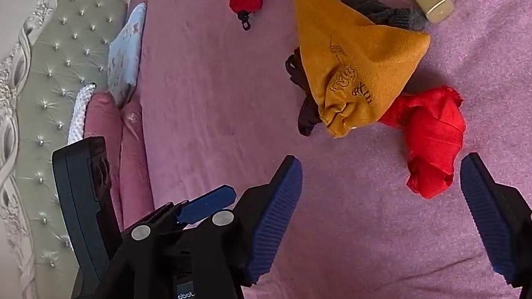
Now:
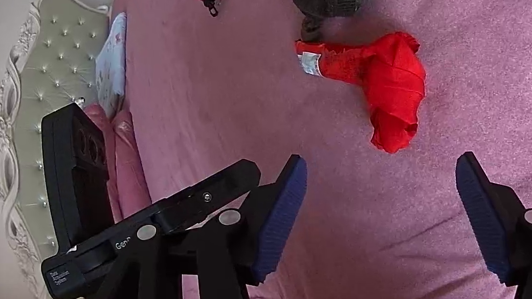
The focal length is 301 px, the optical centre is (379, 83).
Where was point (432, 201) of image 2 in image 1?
[454, 242]
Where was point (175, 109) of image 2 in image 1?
[192, 113]
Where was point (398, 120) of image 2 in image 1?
[438, 171]
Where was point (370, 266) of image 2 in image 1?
[386, 294]
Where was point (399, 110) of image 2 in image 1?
[440, 161]
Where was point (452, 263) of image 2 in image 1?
[466, 298]
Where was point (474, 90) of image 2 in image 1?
[507, 148]
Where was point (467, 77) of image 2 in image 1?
[502, 136]
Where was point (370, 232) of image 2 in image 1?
[390, 264]
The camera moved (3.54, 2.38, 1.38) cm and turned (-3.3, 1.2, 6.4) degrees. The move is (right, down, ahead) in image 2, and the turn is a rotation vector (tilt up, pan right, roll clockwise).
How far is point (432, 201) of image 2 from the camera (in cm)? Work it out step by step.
Same point in image 1: (454, 242)
Lens distortion: too large to triangulate
Depth by eye ≈ 24.1 cm
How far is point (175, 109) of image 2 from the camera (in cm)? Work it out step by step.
Same point in image 1: (192, 113)
Lens distortion: too large to triangulate
Depth by eye ≈ 57.0 cm
